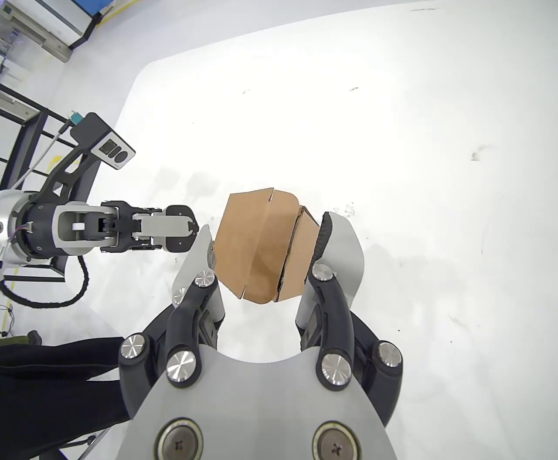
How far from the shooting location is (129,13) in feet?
7.088

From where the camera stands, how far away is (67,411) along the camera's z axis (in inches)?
21.62

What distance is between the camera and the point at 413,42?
0.804 ft

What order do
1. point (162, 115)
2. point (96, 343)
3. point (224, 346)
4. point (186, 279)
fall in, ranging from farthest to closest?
1. point (96, 343)
2. point (162, 115)
3. point (224, 346)
4. point (186, 279)

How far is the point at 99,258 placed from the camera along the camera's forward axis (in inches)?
16.71

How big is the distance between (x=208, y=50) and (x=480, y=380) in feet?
2.131

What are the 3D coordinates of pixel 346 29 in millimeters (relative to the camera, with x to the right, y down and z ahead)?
(123, -296, 293)

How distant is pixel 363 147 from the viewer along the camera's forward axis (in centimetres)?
24.7

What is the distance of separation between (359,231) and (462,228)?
0.317 ft

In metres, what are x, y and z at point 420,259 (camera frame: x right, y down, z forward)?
(0.153, 0.034, 0.199)

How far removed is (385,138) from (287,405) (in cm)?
27.4

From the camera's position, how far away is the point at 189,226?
0.211m

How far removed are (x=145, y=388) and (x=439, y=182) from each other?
0.276 meters

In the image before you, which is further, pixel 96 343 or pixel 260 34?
pixel 96 343

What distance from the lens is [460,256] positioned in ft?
0.605

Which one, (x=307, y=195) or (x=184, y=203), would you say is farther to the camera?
(x=184, y=203)

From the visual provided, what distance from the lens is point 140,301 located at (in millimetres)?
353

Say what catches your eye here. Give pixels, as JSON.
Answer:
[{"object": "cardboard box", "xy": [252, 245]}]
